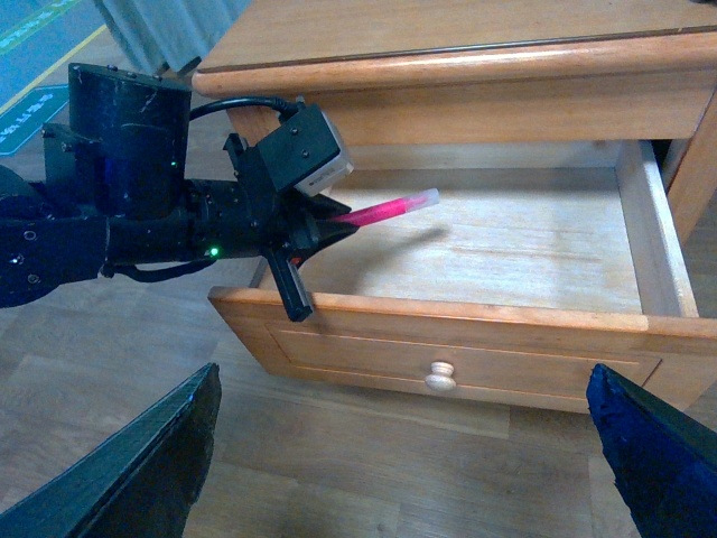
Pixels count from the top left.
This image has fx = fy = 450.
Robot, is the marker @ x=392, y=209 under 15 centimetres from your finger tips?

no

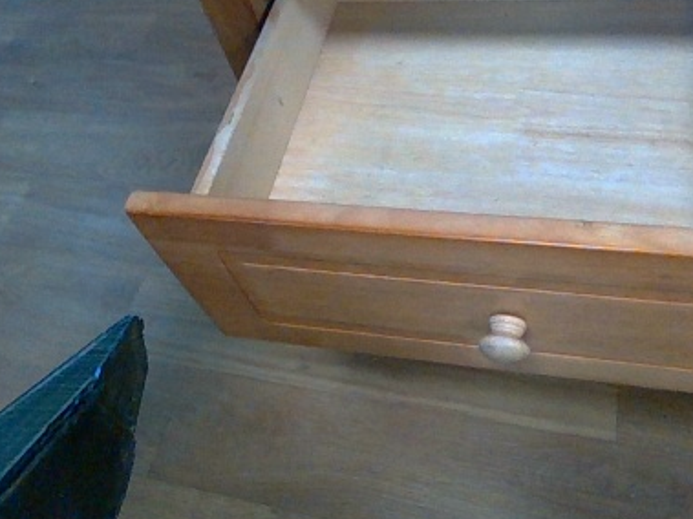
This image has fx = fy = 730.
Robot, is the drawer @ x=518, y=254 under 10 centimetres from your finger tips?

no

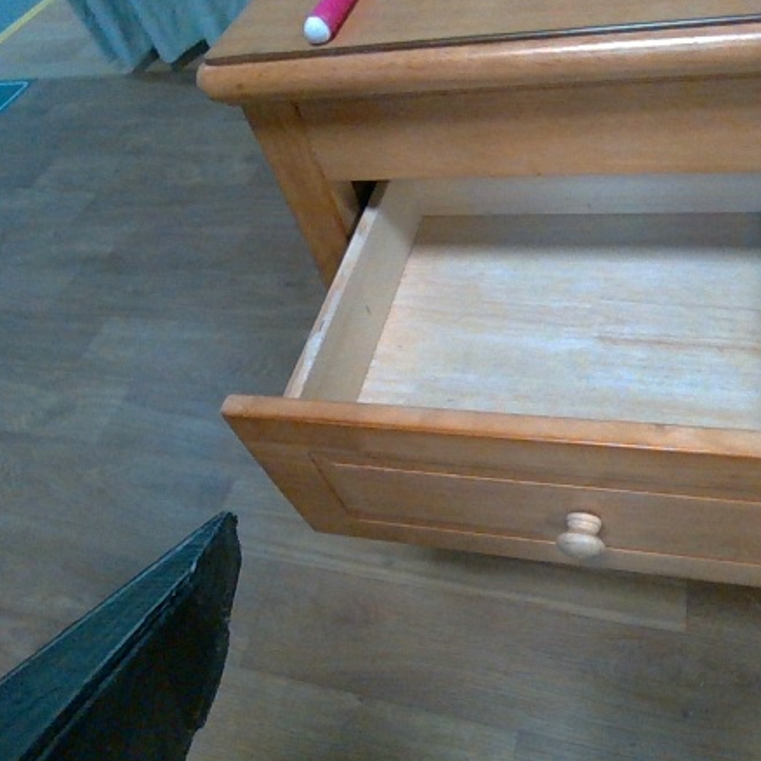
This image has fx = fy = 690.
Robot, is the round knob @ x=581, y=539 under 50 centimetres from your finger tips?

yes

